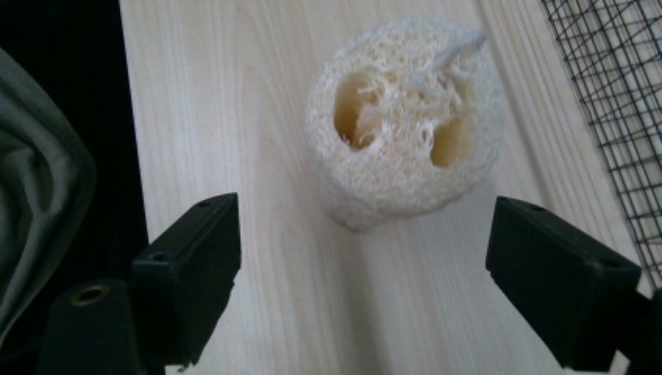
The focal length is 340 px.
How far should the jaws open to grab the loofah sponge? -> 58 millimeters.
